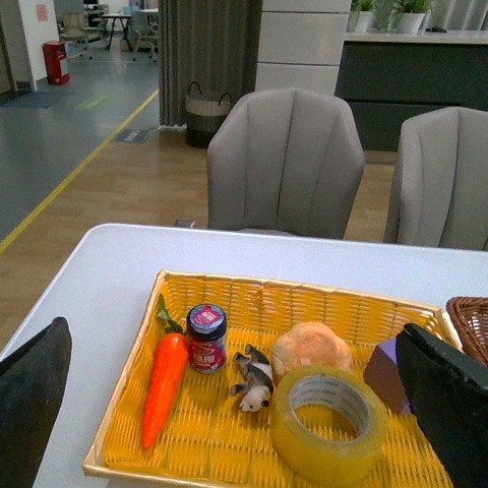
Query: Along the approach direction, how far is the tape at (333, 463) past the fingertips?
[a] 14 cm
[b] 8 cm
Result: a
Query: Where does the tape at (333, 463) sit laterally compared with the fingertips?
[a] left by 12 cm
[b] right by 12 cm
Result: b
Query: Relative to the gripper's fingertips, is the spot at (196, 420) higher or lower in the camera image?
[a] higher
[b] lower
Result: b
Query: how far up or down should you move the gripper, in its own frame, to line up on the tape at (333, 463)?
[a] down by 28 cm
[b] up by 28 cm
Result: a
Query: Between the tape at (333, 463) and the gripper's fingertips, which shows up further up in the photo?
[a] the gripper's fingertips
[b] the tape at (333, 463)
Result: a
